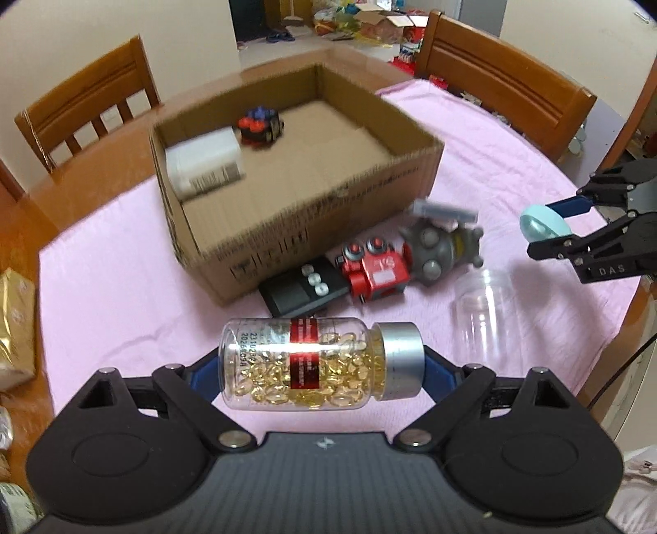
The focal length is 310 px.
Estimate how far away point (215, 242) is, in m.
0.275
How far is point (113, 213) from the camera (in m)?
0.322
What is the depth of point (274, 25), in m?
2.695
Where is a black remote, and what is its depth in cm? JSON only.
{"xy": [306, 290], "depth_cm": 24.9}
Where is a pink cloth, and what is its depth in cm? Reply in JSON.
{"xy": [123, 296], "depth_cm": 26.6}
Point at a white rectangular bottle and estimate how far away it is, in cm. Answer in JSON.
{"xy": [205, 166], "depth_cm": 28.3}
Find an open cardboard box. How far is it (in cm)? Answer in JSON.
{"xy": [312, 230], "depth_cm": 24.4}
